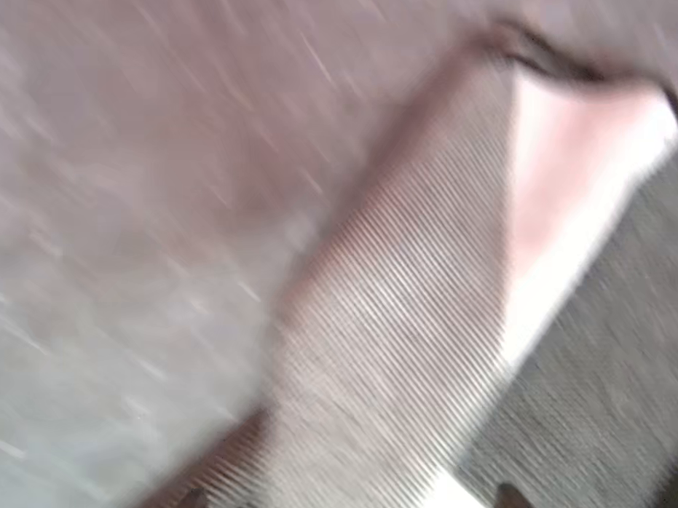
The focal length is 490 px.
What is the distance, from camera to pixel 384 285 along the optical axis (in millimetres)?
184

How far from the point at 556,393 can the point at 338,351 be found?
88 millimetres

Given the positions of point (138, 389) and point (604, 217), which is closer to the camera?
point (138, 389)

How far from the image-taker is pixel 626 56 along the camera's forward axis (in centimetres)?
20.7

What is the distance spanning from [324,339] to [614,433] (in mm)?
122

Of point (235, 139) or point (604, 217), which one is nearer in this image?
point (235, 139)

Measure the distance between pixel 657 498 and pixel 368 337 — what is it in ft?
0.436

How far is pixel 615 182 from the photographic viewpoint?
0.202 metres

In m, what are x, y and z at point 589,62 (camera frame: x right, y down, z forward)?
(0.106, -0.076, 0.204)

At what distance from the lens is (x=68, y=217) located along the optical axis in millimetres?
168

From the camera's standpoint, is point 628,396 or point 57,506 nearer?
point 57,506

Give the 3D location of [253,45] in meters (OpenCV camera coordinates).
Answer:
(-0.032, -0.073, 0.182)

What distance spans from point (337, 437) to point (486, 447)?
5.7cm

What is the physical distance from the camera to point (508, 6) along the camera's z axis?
19.9 centimetres

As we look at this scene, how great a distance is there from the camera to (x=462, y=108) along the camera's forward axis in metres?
0.193

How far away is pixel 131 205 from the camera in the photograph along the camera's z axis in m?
0.172

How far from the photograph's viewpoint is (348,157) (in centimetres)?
18.5

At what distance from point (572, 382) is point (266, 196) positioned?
13.7 centimetres

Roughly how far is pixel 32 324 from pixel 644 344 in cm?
23.0

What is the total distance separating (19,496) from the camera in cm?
16.1

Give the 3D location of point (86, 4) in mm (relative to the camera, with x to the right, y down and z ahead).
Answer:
(-90, -83, 173)
